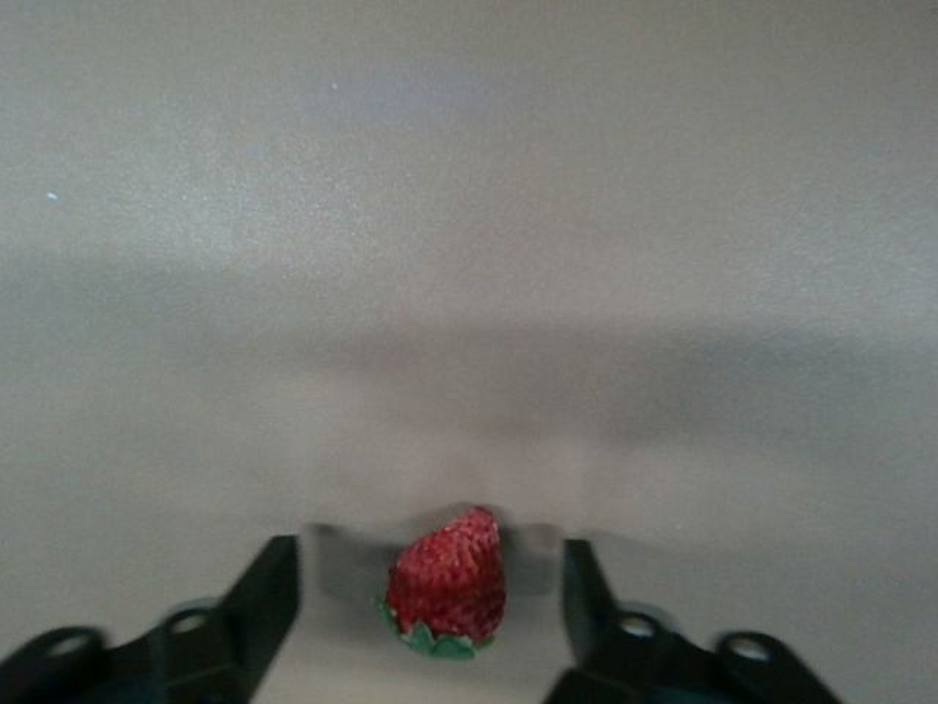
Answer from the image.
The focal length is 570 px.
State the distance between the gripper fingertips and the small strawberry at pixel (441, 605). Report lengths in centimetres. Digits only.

2.4

